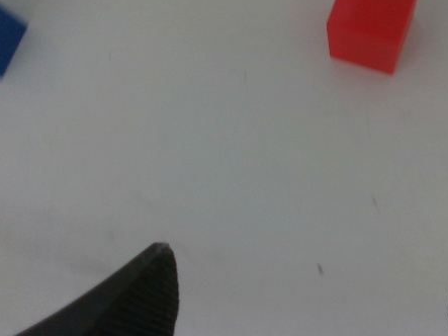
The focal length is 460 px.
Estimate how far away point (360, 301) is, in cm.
32.2
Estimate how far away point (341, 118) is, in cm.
35.6
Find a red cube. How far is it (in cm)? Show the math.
Location: (373, 21)
Edges: (334, 4), (408, 26)
Apparent size = √((408 − 334)² + (26 − 4)²) = 77 px
Physical size ≈ 5.2 cm
Distance from the camera = focal length × physical size ÷ apparent size = 460 × 5.2 ÷ 77 = 31.1 cm
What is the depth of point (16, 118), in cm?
38.6
